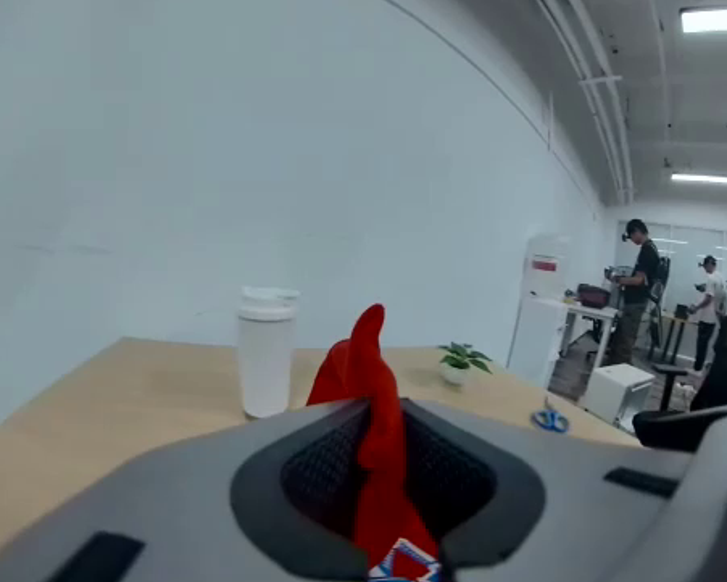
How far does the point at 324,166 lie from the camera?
2.273ft

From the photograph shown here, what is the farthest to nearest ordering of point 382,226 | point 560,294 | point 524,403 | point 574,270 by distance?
point 574,270, point 560,294, point 382,226, point 524,403

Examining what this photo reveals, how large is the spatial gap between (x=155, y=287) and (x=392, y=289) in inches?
29.72

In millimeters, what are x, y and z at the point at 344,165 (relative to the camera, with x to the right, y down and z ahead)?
(-65, -402, 723)

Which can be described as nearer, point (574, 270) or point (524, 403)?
point (524, 403)

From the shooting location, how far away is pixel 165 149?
0.464 metres

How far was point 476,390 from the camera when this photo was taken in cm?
47.0

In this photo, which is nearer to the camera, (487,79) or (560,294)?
(487,79)

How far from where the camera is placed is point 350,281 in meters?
0.817

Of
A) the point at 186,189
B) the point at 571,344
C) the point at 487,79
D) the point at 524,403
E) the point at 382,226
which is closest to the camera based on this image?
the point at 524,403

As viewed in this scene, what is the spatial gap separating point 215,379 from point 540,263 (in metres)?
1.848

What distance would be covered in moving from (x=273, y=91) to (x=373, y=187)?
438 mm

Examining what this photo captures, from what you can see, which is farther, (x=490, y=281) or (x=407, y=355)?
(x=490, y=281)

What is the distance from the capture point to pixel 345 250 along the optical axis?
786mm

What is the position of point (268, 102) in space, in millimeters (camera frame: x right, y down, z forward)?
(-278, -533, 563)

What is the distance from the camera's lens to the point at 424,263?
3.233 ft

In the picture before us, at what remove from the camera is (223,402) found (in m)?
0.352

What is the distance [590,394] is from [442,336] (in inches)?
41.76

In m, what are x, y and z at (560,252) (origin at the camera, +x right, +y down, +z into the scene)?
(1.318, -0.253, 1.336)

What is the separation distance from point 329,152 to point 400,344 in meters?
0.767

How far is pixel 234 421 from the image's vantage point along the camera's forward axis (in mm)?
316

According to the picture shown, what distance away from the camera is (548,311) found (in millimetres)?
1386

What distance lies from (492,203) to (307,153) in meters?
1.023
